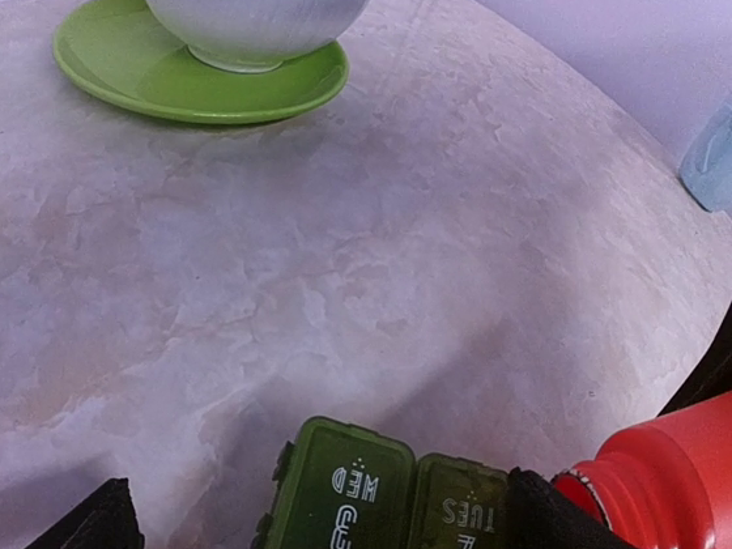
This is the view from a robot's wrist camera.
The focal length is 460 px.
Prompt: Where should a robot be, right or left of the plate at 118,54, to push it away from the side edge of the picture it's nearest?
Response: left

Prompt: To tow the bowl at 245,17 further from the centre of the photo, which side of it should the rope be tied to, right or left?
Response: left

